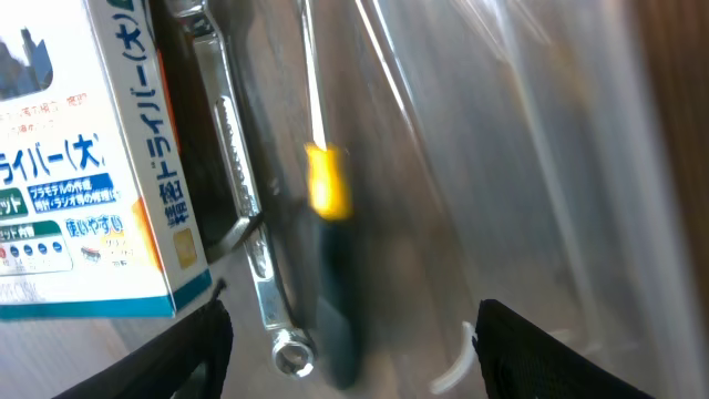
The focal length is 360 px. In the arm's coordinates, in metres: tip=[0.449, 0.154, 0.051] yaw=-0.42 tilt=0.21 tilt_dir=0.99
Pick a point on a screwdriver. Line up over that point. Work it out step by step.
Screwdriver: at (328, 188)
Going straight down, the gripper lands at: (346, 246)
Gap right in the picture ≈ -0.007 m
Gap up in the picture ≈ 0.026 m
Picture right, in the arm's axes = (cos(yaw), sin(yaw)) = (cos(-0.42), sin(-0.42)) = (0.913, -0.408)
Picture up, in the arm's axes = (-sin(yaw), cos(yaw)) = (0.408, 0.913)
Move = gap right × picture right + gap up × picture up = -0.007 × (0.913, -0.408) + 0.026 × (0.408, 0.913) = (0.004, 0.027) m
Target = tip + move = (0.449, 0.154) + (0.004, 0.027) = (0.453, 0.181) m
Distance to move = √(0.004² + 0.027²) = 0.027 m
Lined up before the move (within 0.02 m)? 0.027 ≥ 0.02, so no
